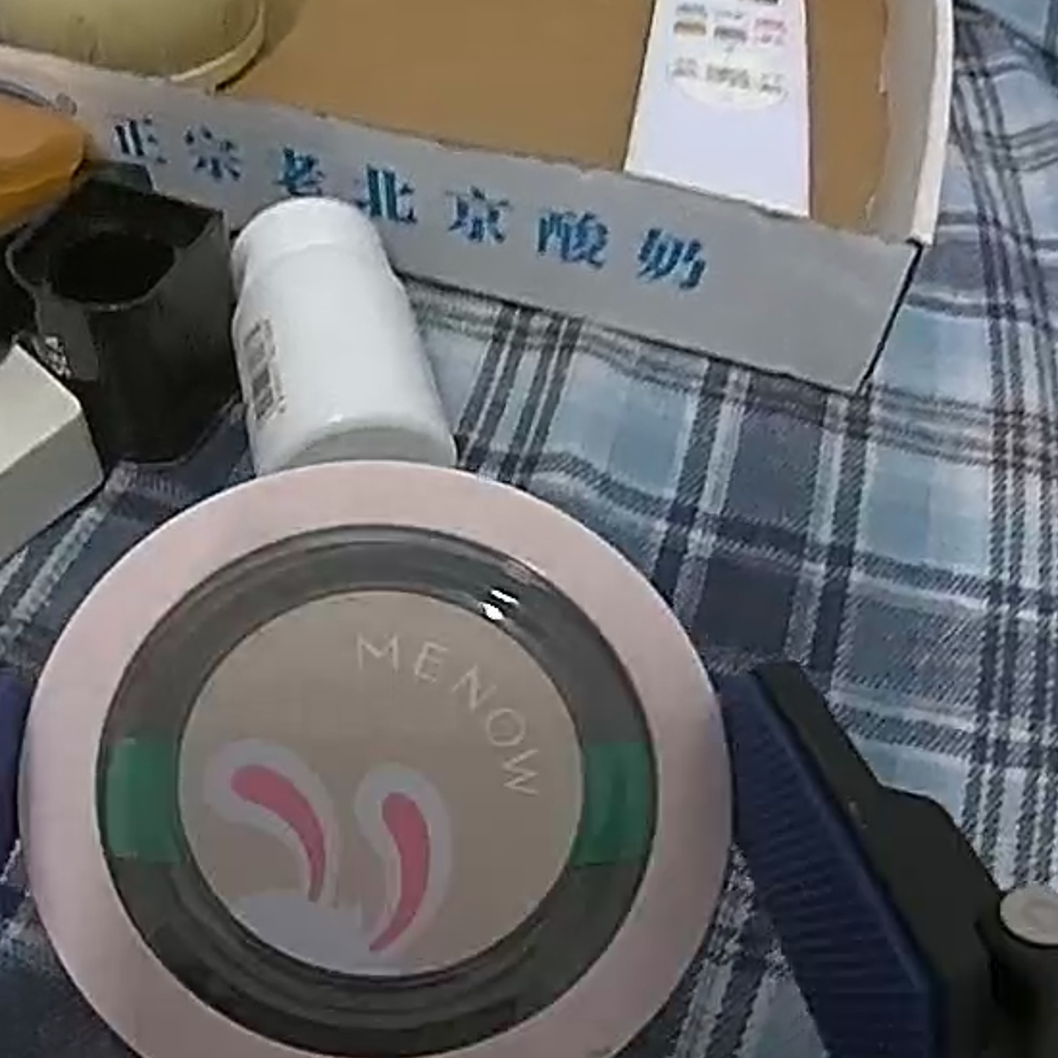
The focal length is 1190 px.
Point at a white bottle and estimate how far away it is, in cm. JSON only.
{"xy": [333, 343], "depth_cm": 19.0}
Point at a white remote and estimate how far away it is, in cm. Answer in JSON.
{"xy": [728, 74], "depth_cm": 26.5}
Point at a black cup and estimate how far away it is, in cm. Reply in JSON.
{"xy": [122, 314], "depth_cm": 18.5}
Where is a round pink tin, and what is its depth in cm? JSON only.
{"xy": [372, 805], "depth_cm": 10.9}
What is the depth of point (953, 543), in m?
0.192
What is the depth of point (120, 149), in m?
0.247
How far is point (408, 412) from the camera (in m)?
0.182
